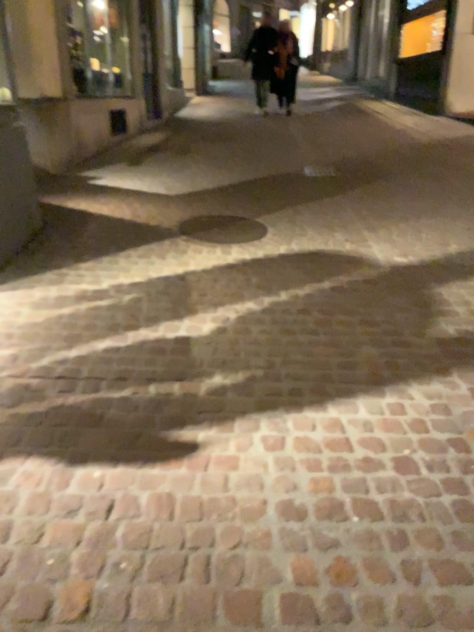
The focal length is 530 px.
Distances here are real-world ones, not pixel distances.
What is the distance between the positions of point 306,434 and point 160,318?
1120 millimetres

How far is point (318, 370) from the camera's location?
2369 millimetres

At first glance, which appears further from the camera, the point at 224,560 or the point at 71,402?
the point at 71,402

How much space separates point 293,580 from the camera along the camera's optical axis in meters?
1.44

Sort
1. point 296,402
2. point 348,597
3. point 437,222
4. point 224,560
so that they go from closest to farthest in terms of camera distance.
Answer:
point 348,597
point 224,560
point 296,402
point 437,222

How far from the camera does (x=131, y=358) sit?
2.44 m

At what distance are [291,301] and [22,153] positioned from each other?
2087mm

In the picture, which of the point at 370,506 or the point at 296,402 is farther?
the point at 296,402

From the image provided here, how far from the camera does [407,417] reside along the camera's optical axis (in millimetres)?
2084

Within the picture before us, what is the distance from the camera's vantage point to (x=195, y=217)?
170 inches

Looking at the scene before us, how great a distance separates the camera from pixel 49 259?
139 inches

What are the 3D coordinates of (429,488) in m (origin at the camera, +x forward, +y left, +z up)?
(1.74, -0.64, -0.59)

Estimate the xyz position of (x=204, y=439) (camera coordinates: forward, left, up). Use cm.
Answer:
(194, 11, -48)

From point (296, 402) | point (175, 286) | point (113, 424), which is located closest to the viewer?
point (113, 424)

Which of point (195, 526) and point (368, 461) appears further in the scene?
point (368, 461)

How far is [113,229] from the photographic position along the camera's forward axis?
4.12 metres

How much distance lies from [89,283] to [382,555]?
223 cm

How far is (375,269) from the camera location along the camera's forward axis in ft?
11.4

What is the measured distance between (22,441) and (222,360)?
916 mm

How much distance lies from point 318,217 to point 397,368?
7.31 ft

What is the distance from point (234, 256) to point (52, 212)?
1.75 meters

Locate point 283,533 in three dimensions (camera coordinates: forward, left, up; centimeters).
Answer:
(158, -14, -67)

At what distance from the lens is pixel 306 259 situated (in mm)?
3617
